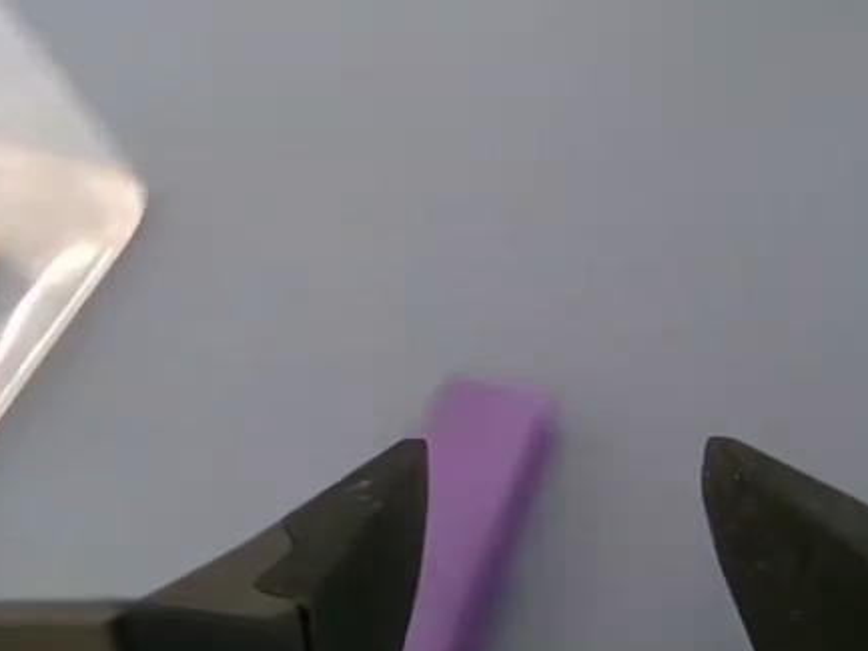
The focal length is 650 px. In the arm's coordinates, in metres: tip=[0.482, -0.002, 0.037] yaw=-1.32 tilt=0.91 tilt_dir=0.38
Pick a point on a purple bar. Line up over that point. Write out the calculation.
Purple bar: pixel (470, 515)
Going straight down, the gripper lands at: (581, 539)
Offset right in the picture ≈ -0.023 m
Offset up in the picture ≈ 0.005 m
Picture right, in the arm's axes = (cos(yaw), sin(yaw)) = (cos(-1.32), sin(-1.32)) = (0.248, -0.969)
Picture up, in the arm's axes = (-sin(yaw), cos(yaw)) = (0.969, 0.248)
Move = offset right · picture right + offset up · picture up = -0.023 · (0.248, -0.969) + 0.005 · (0.969, 0.248) = (-0.001, 0.024) m
New position = tip + move = (0.482, -0.002) + (-0.001, 0.024) = (0.481, 0.022) m
Length of the move = √((-0.001)² + 0.024²) = 0.024 m
Lined up already (within 0.02 m)? 0.024 ≥ 0.02, so no
